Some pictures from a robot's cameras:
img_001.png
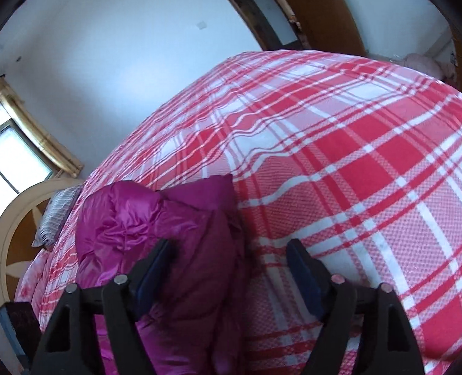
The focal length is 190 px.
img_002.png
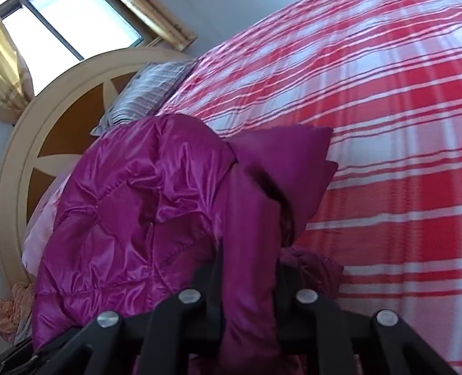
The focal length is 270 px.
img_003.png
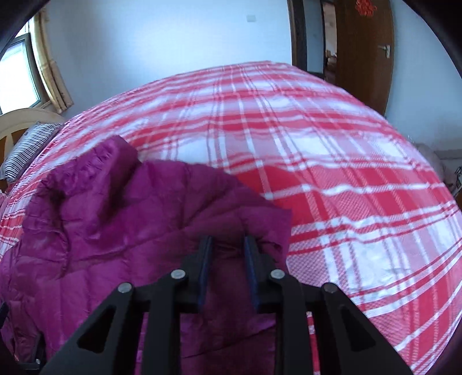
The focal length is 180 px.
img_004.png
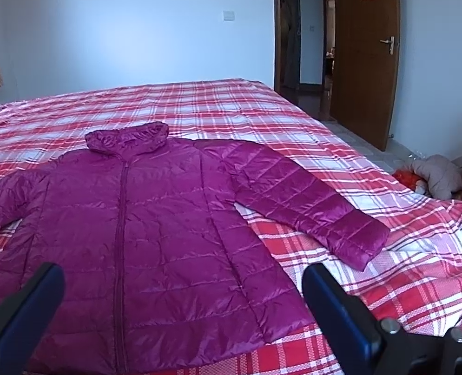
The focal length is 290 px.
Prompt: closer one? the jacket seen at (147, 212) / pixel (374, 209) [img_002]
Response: The jacket seen at (147, 212) is nearer.

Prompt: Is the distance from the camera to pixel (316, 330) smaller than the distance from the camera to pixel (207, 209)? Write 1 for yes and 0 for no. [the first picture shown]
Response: 1

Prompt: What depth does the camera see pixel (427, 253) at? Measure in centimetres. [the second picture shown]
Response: Maybe 13.7 centimeters.

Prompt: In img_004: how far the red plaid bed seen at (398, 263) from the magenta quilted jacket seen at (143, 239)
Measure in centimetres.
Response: Around 37.7 centimeters.

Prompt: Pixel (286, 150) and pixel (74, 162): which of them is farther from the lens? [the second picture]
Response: Probably pixel (74, 162).

